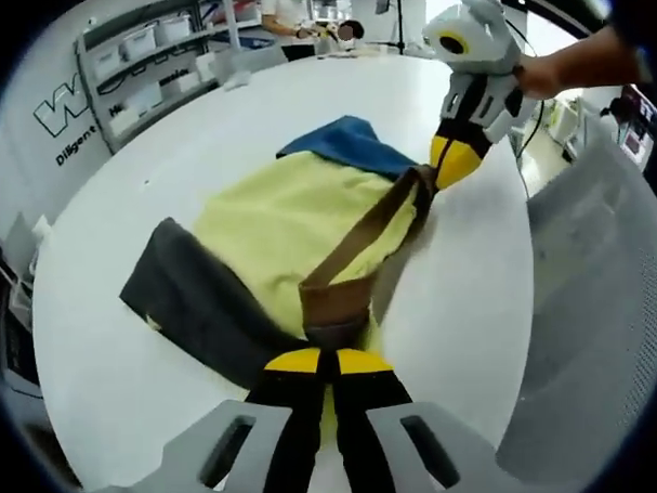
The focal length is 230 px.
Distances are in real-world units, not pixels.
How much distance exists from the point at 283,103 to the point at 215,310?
1.702ft

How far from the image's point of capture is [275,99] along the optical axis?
51.2 cm

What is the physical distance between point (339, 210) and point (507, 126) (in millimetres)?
172

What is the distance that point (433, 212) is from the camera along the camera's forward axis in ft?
0.706

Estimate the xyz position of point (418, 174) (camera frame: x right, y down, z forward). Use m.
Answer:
(0.077, -0.061, 0.179)

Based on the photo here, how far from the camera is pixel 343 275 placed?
0.429 feet

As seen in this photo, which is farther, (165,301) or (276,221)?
(276,221)

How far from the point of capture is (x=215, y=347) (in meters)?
0.120

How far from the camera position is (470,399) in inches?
4.35

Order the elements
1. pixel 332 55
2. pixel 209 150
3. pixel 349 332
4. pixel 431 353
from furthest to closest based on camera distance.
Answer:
pixel 332 55 → pixel 209 150 → pixel 431 353 → pixel 349 332

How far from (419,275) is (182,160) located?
0.432 m

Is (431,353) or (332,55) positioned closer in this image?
(431,353)

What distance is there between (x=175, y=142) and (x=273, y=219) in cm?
46.6

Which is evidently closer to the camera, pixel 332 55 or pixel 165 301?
pixel 165 301

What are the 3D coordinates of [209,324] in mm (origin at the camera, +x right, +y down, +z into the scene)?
(-74, 49, 124)

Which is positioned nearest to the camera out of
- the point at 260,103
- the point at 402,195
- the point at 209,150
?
the point at 402,195

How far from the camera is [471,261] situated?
0.177 m

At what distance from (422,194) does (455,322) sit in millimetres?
109

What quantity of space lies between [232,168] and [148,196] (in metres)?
0.165

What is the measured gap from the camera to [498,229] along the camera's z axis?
195 mm

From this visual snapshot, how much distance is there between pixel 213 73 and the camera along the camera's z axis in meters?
1.575

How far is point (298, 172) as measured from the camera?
0.229 meters

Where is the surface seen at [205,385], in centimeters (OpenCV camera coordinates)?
(-9.3, 10.5, 13.2)
